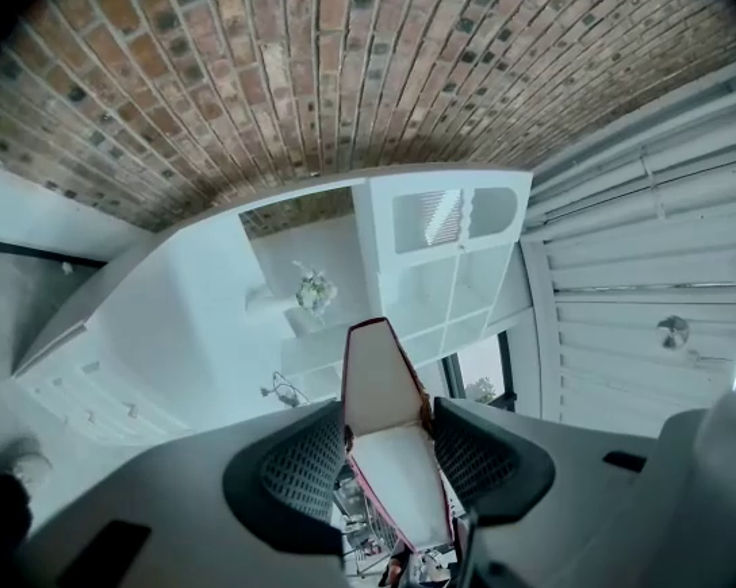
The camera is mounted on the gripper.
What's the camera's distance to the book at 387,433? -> Approx. 84 millimeters.
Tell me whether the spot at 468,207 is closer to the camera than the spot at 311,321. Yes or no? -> Yes.
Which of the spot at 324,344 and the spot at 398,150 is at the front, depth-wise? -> The spot at 398,150.
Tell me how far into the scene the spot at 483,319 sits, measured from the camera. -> Approx. 1151 millimeters.
